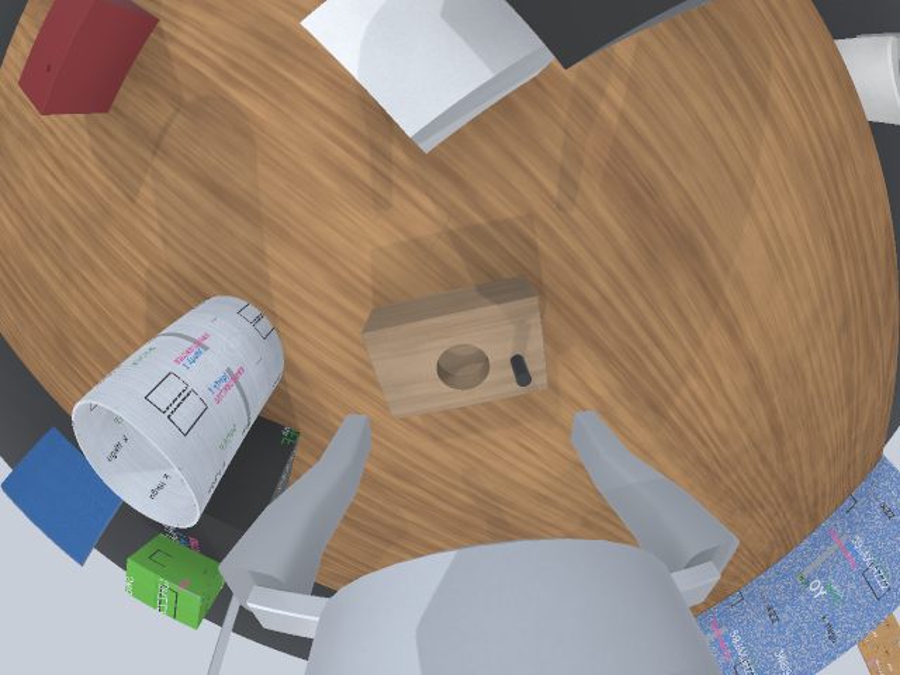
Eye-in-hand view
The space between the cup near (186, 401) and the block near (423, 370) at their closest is 0.060m.
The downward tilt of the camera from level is 64°.
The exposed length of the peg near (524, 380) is 0.017m.
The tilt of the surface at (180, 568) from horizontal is 53°.
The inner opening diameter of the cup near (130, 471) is 0.068m.
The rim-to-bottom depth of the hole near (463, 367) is 0.012m.
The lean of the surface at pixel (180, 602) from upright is 53°.
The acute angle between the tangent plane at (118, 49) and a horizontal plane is 90°.
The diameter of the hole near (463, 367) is 0.025m.
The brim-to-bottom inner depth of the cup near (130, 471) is 0.104m.
